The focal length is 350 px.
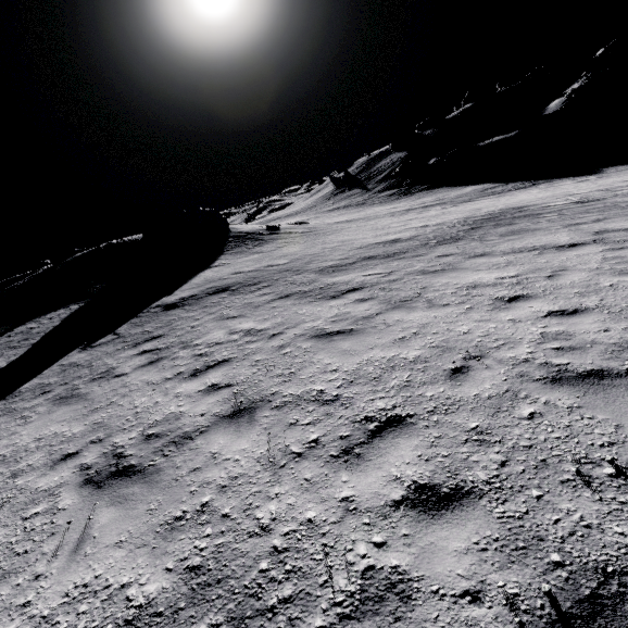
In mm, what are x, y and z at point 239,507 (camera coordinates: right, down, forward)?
(-741, 1919, 3484)

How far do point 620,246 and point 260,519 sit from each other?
968 cm

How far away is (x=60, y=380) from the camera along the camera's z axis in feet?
29.1

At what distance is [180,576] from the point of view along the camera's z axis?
9.75 ft

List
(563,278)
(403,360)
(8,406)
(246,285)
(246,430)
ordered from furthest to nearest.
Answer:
(246,285) > (8,406) > (563,278) > (403,360) > (246,430)

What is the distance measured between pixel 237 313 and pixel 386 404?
6.71 meters

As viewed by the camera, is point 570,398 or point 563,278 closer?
point 570,398

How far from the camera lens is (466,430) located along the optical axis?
3633 mm

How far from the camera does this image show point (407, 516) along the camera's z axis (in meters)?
2.93

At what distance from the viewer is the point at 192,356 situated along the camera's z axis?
7.80 meters

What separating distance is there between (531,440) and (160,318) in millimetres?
11556

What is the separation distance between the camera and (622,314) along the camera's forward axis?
16.6ft

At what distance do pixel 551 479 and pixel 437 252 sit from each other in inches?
378

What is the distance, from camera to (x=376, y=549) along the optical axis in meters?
2.75

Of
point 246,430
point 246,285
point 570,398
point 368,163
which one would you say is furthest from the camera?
point 368,163

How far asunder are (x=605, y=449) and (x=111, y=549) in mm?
4650

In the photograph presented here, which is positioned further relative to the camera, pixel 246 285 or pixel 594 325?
pixel 246 285

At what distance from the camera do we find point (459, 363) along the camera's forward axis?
4804 millimetres

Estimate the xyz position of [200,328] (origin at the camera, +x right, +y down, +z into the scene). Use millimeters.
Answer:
(-3187, 405, 9724)

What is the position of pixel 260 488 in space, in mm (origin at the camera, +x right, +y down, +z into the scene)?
(-562, 1810, 3651)

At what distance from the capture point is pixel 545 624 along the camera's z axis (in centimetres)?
210

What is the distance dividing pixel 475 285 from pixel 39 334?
667 inches

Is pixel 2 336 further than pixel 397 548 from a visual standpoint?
Yes
